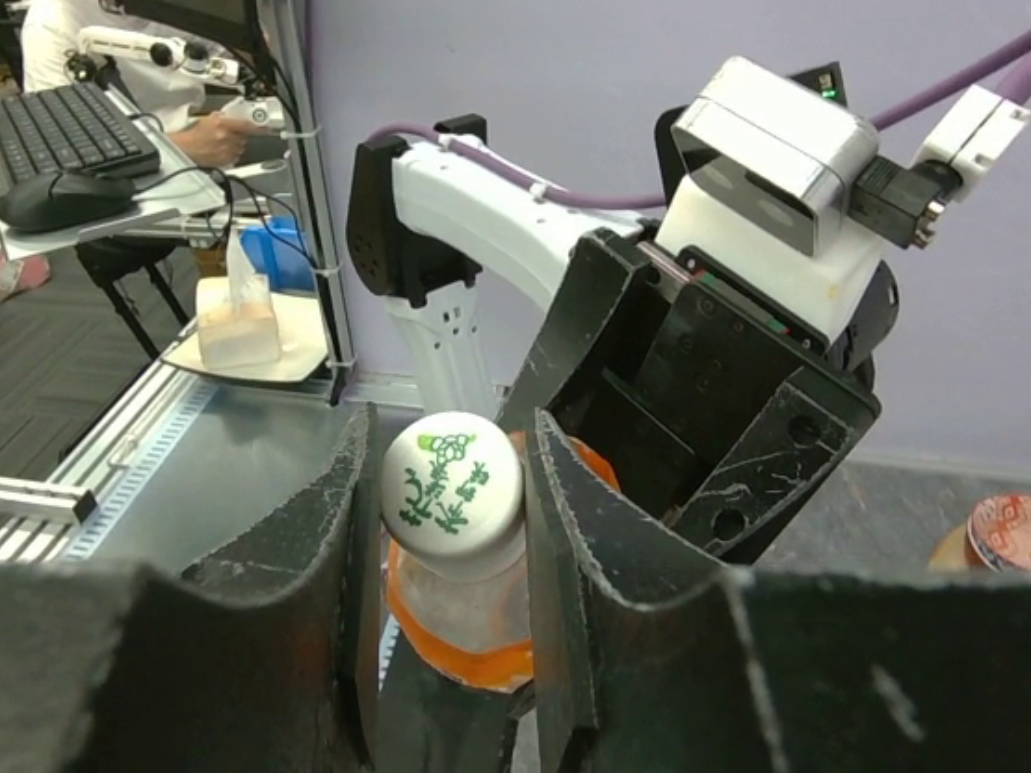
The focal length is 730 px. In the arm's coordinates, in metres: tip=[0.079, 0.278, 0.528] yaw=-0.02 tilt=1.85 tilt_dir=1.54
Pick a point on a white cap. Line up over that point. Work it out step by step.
White cap: pixel (450, 476)
Where the gripper would land: below the picture
Error right in the picture ≈ -0.002 m
Error up in the picture ≈ -0.020 m, ignoring height (the point only appears above the landing spot because of the viewpoint)
Picture right, in the arm's axes = (cos(yaw), sin(yaw)) = (cos(-0.02), sin(-0.02)) = (1.000, -0.020)
Picture up, in the arm's axes = (-sin(yaw), cos(yaw)) = (0.020, 1.000)
Move = error right × picture right + error up × picture up = -0.002 × (1.000, -0.020) + (-0.020) × (0.020, 1.000) = (-0.002, -0.020) m
Target = tip + move = (0.079, 0.278) + (-0.002, -0.020) = (0.077, 0.258) m
Distance to move = √((-0.002)² + (-0.020)²) = 0.02010 m
Lined up before moving (within 0.02 m)? 0.02010 ≥ 0.02, so no
